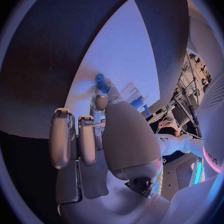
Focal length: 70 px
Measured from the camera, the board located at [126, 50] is 81 mm away.
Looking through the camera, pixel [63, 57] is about 61 mm away.
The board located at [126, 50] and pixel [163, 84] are 217 mm apart.
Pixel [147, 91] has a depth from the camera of 198 mm.
